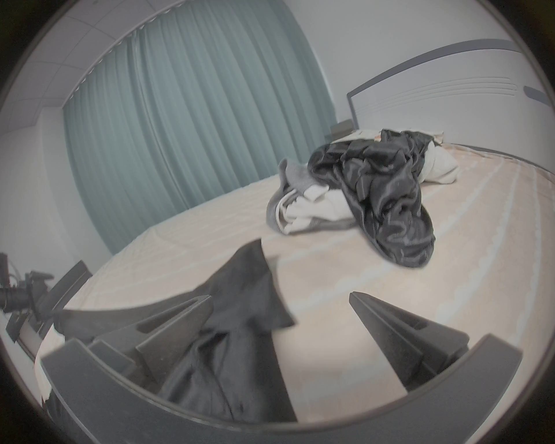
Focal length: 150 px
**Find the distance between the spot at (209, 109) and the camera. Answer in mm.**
Approx. 1065 mm

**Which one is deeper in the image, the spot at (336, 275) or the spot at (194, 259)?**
The spot at (194, 259)

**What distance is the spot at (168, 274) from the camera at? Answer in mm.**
Approx. 266 mm

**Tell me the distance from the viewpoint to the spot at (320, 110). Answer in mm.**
Approx. 1229 mm

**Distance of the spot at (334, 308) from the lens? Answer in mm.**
Approx. 120 mm

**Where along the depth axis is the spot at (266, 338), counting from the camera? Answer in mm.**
Approx. 107 mm

